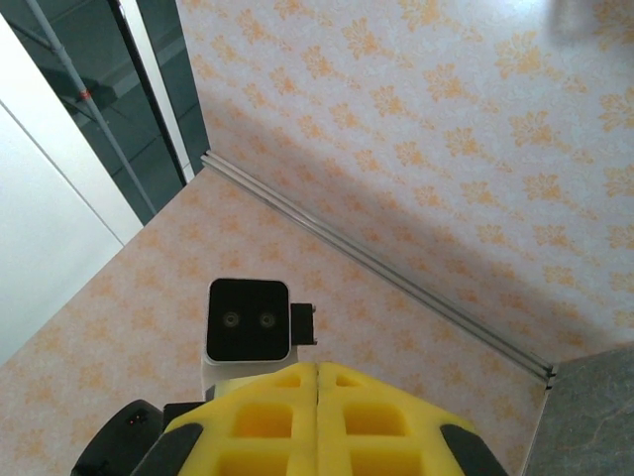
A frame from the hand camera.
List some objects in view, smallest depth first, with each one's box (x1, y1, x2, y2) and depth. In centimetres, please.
silver metal rail: [202, 152, 553, 383]; 87.1 cm
white panel: [0, 17, 143, 244]; 159.3 cm
white panel: [0, 106, 122, 364]; 214.9 cm

